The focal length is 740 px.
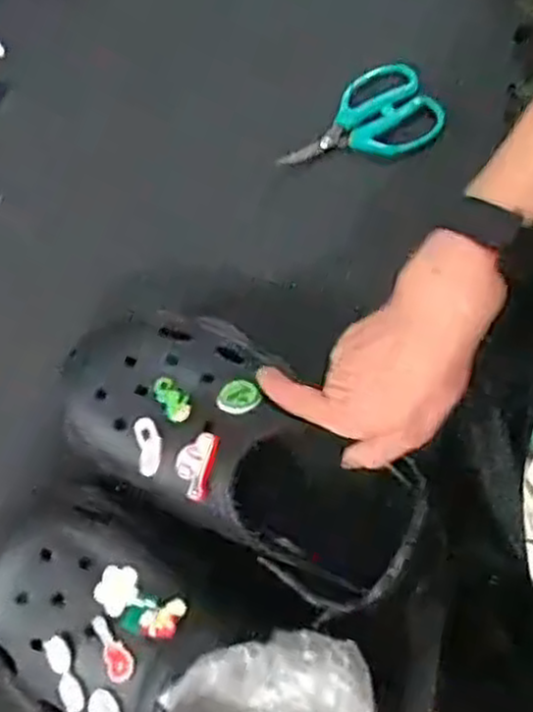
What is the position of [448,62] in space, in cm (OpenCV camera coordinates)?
(21.6, -34.9, 81.5)

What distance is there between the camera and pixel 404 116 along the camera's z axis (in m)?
0.600

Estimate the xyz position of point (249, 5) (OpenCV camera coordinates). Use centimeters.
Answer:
(-1.8, -36.9, 72.2)

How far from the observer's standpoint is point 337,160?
0.605m

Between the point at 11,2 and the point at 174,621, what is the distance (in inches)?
21.96

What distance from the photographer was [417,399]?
0.402m

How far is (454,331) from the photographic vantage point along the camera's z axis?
1.262 feet

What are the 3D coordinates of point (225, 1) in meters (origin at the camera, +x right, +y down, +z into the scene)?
(-0.043, -0.368, 0.713)

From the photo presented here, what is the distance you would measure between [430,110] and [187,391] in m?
0.324

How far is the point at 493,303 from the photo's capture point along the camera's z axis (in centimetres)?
38.0

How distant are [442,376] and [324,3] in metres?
0.538

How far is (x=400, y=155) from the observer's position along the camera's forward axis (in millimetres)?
600

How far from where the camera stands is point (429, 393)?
398mm

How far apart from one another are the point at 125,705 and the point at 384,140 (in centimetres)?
43.6

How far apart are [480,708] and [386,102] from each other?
476mm

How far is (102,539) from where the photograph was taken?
0.469 meters

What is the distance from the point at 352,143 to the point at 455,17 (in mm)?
303

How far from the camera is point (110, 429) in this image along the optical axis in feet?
1.589
